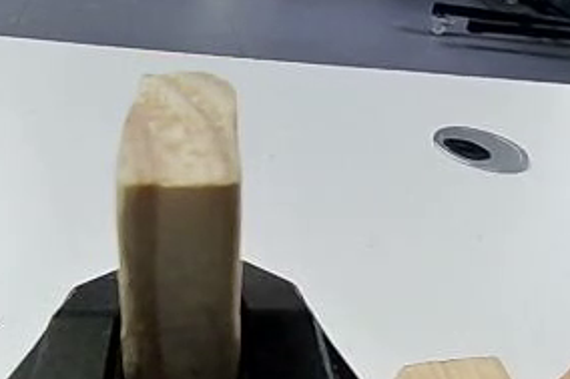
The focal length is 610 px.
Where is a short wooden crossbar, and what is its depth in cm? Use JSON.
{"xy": [175, 247], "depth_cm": 6.1}
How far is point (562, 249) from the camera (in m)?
0.310
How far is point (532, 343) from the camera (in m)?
0.252
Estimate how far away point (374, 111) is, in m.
0.418
